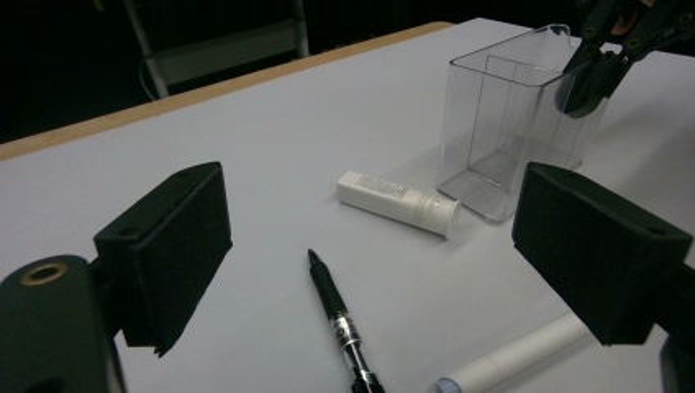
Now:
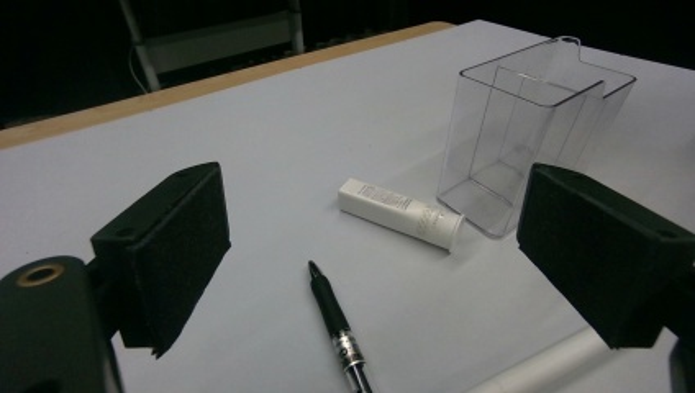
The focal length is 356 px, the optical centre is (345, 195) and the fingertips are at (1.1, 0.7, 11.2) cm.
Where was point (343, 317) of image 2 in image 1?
[341, 301]
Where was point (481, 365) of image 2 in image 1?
[476, 343]
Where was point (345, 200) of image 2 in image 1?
[343, 192]
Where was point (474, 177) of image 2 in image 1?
[473, 167]
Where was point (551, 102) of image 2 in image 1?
[540, 82]
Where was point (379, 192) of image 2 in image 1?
[376, 182]
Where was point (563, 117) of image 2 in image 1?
[553, 96]
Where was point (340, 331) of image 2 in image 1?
[337, 313]
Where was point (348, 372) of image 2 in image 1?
[345, 351]
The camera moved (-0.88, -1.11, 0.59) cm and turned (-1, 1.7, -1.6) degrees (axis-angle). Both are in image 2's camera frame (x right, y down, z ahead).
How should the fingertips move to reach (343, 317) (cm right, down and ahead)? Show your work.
Same point in image 1: (341, 301)
Lens distortion: small
With the camera's turn undone = (341, 301) rotated by (1, -1.7, 1.6) degrees = (328, 294)
Disparity in y = 294 - 317 = -23 px
Pixels from centre = 294 - 195 = 99 px
Depth = (focal length * move down - pixels from centre * move ahead) / disparity = (356 * (-1.11) - 99 * 0.59) / (-23) = (-395.16 - 58.41) / (-23) = -453.57 / (-23) = 19.7 cm
Right of the camera = (x - centre x) * depth / focal length = (343 - 345) * 19.7 / 356 = -0.1 cm
Down from the camera = (y - centre y) * depth / focal length = (317 - 195) * 19.7 / 356 = 6.8 cm
Offset = (right, down, depth) - fingertips = (-0.1, 6.8, 19.7) - (1.1, 0.7, 11.2) = (-1.2, 6.1, 8.5) cm
Is that point where the fingertips would close? no
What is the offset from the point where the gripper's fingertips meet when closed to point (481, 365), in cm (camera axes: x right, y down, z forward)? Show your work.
Same point in image 1: (476, 343)
Lens distortion: small
With the camera's turn undone = (476, 343) rotated by (1, -1.7, 1.6) degrees = (459, 338)
Disparity in y = 338 - 365 = -27 px
Pixels from centre = 338 - 195 = 143 px
Depth = (focal length * move down - pixels from centre * move ahead) / disparity = (356 * (-1.11) - 143 * 0.59) / (-27) = (-395.16 - 84.37) / (-27) = -479.53 / (-27) = 17.8 cm
Right of the camera = (x - centre x) * depth / focal length = (481 - 345) * 17.8 / 356 = 6.8 cm
Down from the camera = (y - centre y) * depth / focal length = (365 - 195) * 17.8 / 356 = 8.5 cm
Offset = (right, down, depth) - fingertips = (6.8, 8.5, 17.8) - (1.1, 0.7, 11.2) = (5.7, 7.8, 6.6) cm
Is that point where the fingertips would close? no
